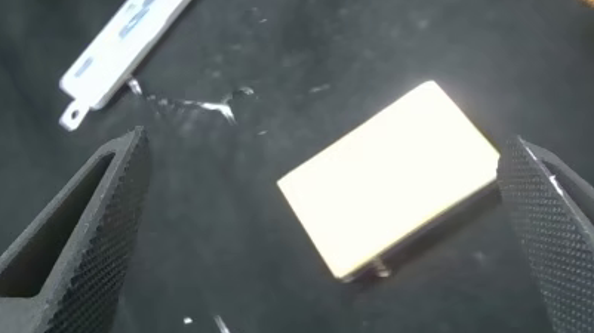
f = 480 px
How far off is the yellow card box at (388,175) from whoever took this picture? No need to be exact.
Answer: ~241 mm
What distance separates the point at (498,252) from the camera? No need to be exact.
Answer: ~230 mm
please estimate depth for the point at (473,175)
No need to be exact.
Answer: ~230 mm
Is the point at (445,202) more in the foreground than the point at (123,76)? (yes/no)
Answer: Yes
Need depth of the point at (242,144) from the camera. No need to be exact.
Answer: ~292 mm
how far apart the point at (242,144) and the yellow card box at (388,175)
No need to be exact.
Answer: ~96 mm
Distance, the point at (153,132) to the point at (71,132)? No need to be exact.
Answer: ~67 mm
